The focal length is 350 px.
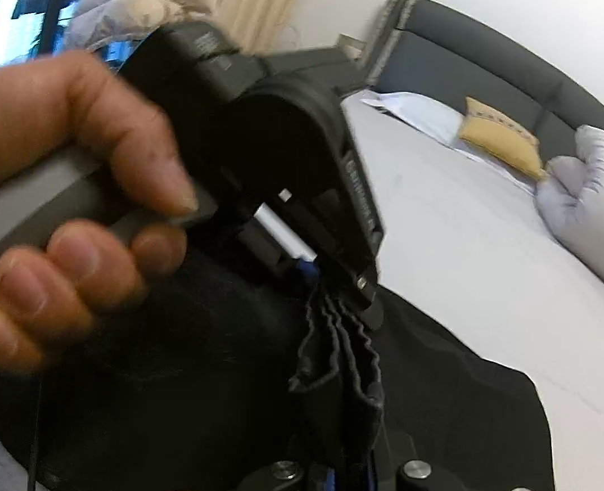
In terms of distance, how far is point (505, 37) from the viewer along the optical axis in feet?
4.70

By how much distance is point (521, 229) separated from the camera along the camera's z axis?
2.639 ft

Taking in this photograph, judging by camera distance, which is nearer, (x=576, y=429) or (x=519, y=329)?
(x=576, y=429)

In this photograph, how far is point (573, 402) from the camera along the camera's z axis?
1.020 ft

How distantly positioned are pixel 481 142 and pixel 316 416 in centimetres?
154.1

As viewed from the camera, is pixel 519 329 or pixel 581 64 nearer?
pixel 519 329

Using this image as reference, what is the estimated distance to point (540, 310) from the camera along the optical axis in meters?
0.48

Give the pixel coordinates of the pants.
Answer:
[456,401]

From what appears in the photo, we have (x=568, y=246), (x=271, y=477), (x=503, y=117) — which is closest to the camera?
(x=271, y=477)

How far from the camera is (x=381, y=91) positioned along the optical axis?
1.79 metres

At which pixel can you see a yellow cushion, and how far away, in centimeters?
[501,140], 130.6 centimeters

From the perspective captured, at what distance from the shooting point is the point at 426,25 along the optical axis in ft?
5.19

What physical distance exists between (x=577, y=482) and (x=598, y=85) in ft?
7.26

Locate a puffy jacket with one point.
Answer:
[147,8]

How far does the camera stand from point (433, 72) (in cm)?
165.6

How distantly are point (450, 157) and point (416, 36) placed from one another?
962 mm

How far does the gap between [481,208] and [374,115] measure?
69.0 cm

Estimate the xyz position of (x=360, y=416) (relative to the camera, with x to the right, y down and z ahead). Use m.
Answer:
(0.014, 0.041, 0.076)

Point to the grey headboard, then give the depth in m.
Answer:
(514, 59), 1.461 m

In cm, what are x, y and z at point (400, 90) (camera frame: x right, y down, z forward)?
(50.6, -88.8, 174.7)

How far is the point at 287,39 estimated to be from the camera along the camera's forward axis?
195.3 centimetres
